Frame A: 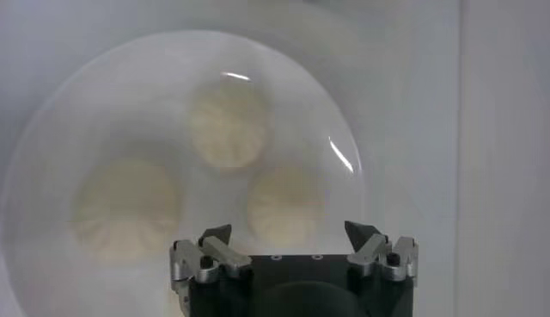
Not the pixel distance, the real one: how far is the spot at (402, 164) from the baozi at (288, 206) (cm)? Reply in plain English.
Estimated: 17.6 cm.
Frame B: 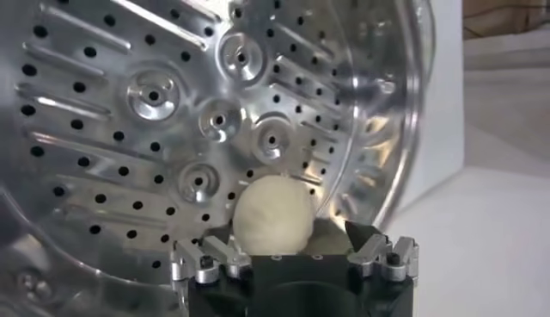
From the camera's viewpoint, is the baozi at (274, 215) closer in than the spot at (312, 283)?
no
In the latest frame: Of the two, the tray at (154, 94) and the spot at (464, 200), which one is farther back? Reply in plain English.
The spot at (464, 200), it's more distant.
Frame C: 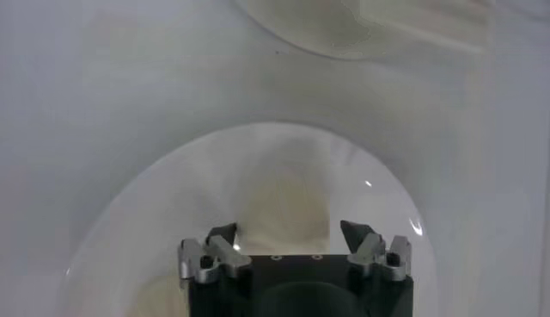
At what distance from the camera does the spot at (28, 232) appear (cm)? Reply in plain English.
The camera is 19.6 cm from the spot at (28, 232).
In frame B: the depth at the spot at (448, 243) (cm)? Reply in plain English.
The depth is 50.8 cm.
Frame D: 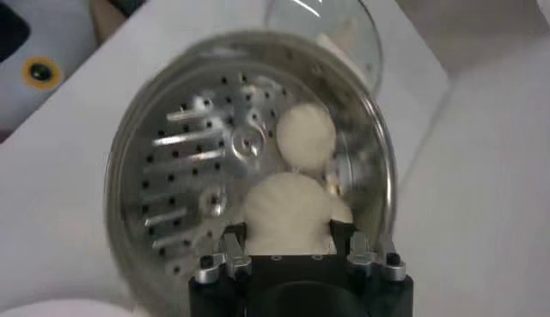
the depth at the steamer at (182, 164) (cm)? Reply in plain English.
It's about 29.2 cm away.
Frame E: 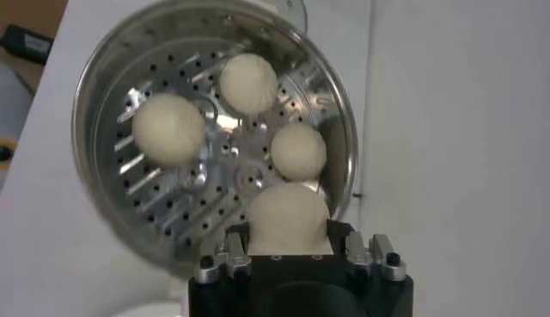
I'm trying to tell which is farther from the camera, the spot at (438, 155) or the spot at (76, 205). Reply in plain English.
That's the spot at (438, 155).
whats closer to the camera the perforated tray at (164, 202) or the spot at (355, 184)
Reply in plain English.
The closer one is the perforated tray at (164, 202).
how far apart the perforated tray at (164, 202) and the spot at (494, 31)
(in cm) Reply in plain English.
My estimate is 55.2 cm.
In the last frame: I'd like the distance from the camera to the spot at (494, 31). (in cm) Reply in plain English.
The camera is 44.7 cm from the spot at (494, 31).
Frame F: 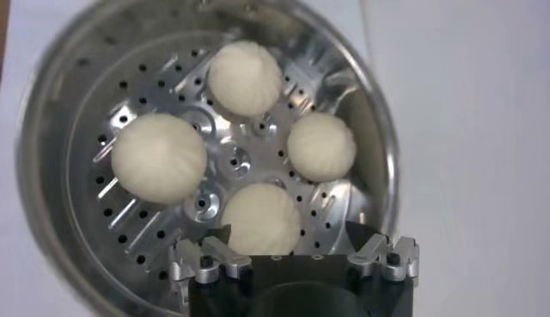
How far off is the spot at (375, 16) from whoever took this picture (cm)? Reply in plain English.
It's about 52.5 cm away.
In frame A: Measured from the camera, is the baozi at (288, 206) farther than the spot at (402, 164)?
no
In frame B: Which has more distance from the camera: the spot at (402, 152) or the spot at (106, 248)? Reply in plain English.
The spot at (402, 152) is further away.
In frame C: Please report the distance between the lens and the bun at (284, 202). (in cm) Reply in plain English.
Approximately 23.9 cm.
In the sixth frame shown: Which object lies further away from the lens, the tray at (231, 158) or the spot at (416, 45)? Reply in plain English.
The spot at (416, 45) sits farther back.
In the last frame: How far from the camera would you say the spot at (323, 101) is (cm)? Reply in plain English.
About 32.6 cm from the camera.
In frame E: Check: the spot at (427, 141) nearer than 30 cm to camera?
no
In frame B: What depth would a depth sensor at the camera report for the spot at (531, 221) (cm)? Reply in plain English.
The depth is 50.8 cm.
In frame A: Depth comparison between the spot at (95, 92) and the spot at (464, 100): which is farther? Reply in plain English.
Looks like the spot at (464, 100).
